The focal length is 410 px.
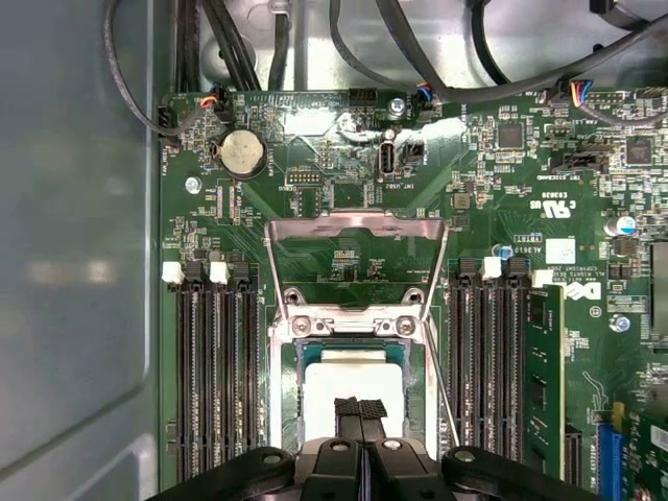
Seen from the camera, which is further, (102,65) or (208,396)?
(208,396)

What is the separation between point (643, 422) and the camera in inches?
6.37

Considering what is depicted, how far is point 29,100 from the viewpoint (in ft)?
0.382

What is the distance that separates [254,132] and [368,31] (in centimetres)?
8.0

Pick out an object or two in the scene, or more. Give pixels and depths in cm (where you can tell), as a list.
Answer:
- coin battery (242, 151): 18.6 cm
- green motherboard (501, 209): 18.8 cm
- cpu cover (355, 221)
- green memory module (543, 377): 16.6 cm

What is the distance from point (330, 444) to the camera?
0.380 ft

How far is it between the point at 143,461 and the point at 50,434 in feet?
0.236

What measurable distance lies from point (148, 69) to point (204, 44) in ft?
0.123

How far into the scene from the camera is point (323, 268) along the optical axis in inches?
7.48

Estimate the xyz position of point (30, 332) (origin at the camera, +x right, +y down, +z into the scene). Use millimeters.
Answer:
(-87, 22, 117)

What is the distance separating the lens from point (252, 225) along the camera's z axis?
0.191 meters

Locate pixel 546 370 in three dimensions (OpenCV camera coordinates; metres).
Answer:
(0.085, 0.046, 0.164)

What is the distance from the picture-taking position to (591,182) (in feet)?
0.612

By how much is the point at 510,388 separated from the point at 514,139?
0.371 feet

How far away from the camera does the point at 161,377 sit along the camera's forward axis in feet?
0.622

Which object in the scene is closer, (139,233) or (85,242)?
(85,242)

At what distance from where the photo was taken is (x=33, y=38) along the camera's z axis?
0.388ft

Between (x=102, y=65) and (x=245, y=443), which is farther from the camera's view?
(x=245, y=443)
